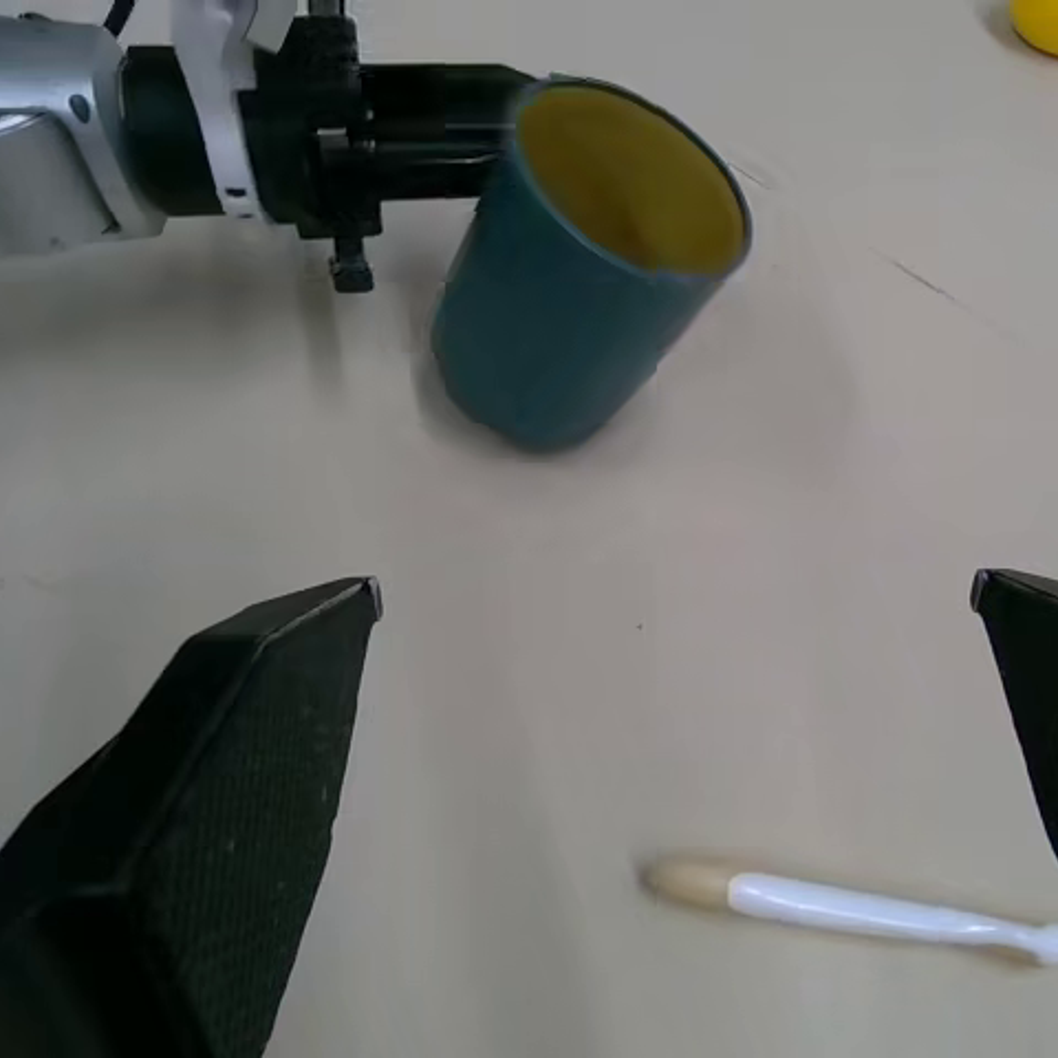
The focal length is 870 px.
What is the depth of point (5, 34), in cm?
22.6
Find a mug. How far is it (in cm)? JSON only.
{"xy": [578, 265], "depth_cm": 23.4}
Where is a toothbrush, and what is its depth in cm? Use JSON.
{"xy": [880, 909], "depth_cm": 25.7}
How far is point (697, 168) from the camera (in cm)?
26.4
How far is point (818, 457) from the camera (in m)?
0.333
